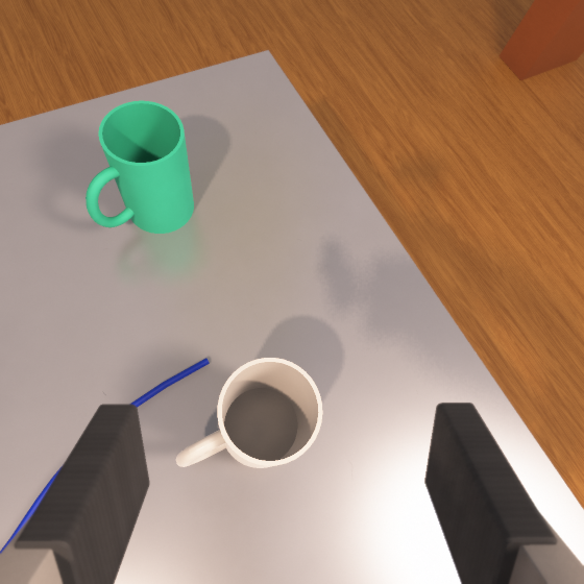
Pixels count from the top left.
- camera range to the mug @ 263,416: 39.7 centimeters
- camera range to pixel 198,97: 53.4 centimeters
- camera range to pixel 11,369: 38.9 centimeters
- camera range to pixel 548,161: 146.1 centimeters
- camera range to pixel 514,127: 150.0 centimeters
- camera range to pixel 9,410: 37.7 centimeters
